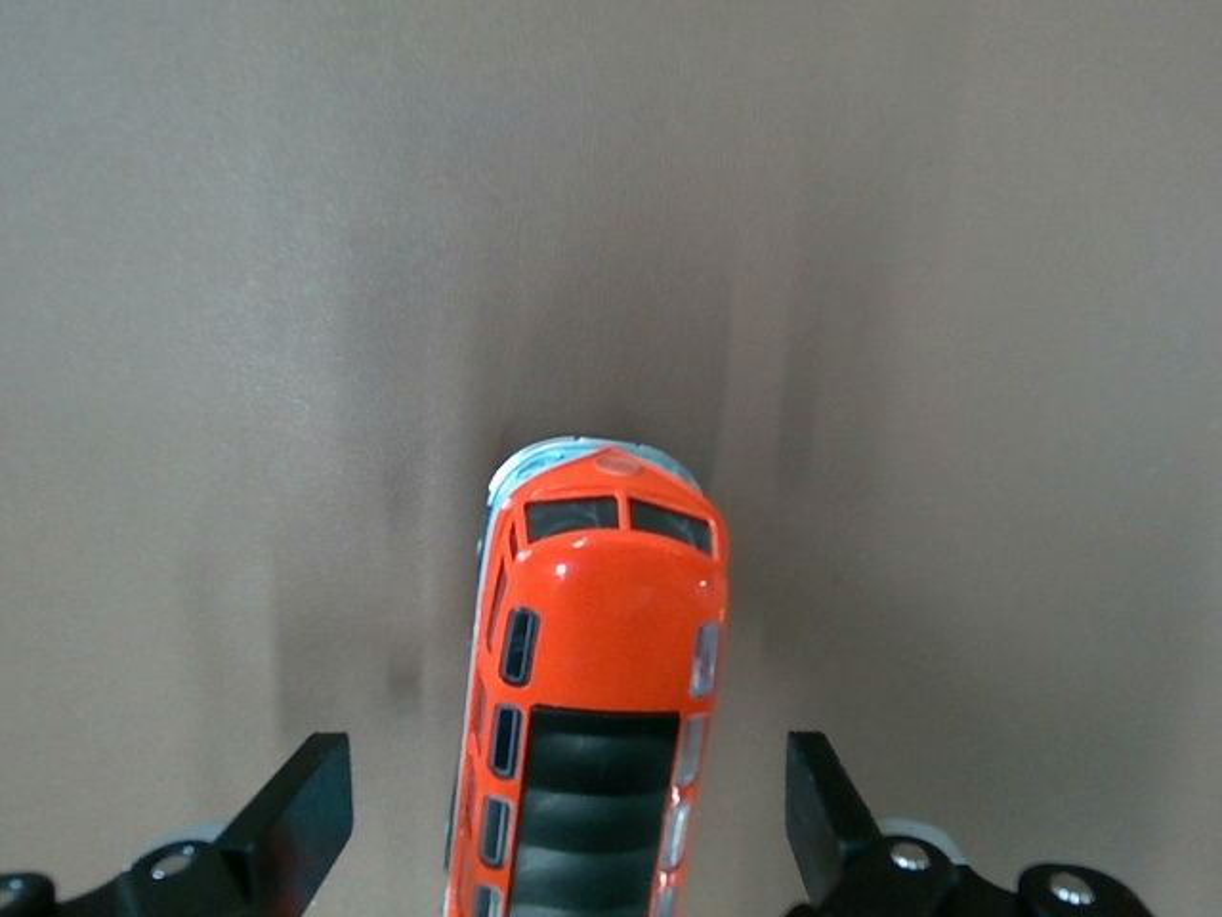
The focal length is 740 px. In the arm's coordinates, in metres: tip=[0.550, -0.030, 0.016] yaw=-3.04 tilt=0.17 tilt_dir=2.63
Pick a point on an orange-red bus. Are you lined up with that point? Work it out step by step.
Orange-red bus: at (600, 610)
Spot straight below the gripper: (570, 746)
Error right in the picture: about 0.005 m
Error up in the picture: about 0.043 m
Picture right, in the arm's axes = (cos(yaw), sin(yaw)) = (cos(-3.04), sin(-3.04)) = (-0.995, -0.101)
Picture up, in the arm's axes = (-sin(yaw), cos(yaw)) = (0.101, -0.995)
Move = error right * picture right + error up * picture up = 0.005 * (-0.995, -0.101) + 0.043 * (0.101, -0.995) = (-0.001, -0.043) m
New position = tip + move = (0.550, -0.030) + (-0.001, -0.043) = (0.549, -0.073) m
Length of the move = sqrt((-0.001)^2 + (-0.043)^2) = 0.043 m
Lined up (within 0.02 m)? 0.043 >= 0.02, so no
